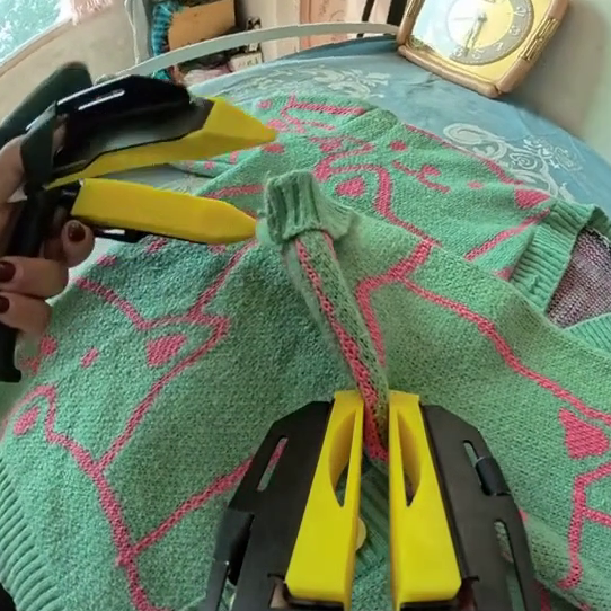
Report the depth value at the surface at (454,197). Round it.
32 centimetres
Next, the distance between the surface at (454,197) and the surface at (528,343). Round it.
18 centimetres
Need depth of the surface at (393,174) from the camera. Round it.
34 centimetres
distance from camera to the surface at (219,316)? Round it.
25 centimetres
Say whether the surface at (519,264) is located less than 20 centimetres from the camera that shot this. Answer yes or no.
No
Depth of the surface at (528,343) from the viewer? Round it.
21 centimetres
